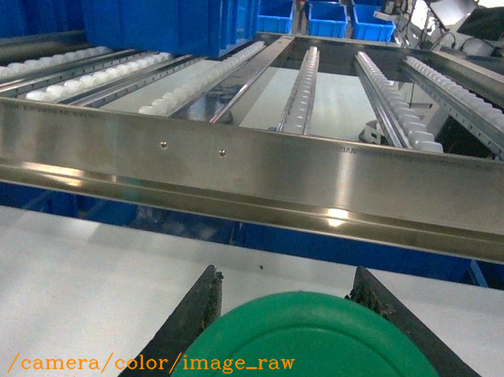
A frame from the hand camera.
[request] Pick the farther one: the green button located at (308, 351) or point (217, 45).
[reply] Point (217, 45)
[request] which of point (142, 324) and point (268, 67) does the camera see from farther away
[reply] Point (268, 67)
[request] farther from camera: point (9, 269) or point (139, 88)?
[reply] Point (139, 88)
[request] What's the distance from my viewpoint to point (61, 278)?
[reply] Around 15.4 inches
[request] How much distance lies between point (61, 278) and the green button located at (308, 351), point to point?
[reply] Around 15.6 inches
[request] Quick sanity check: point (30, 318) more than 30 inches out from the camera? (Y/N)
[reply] N
